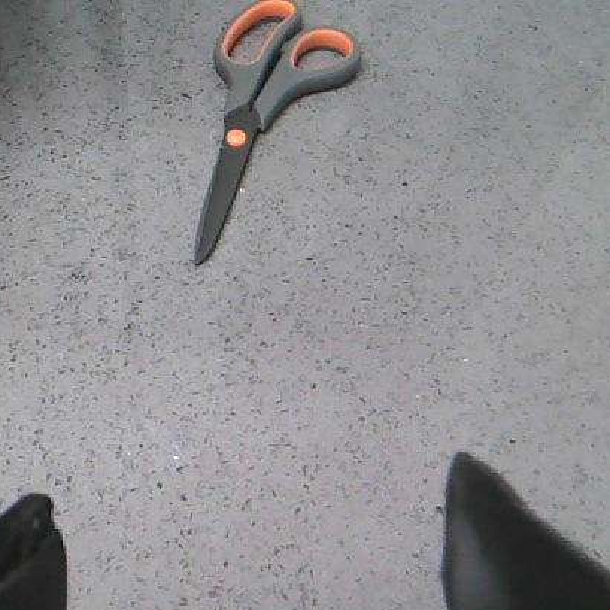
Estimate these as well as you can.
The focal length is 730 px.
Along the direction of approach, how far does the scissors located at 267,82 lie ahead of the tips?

Approximately 12.6 in.

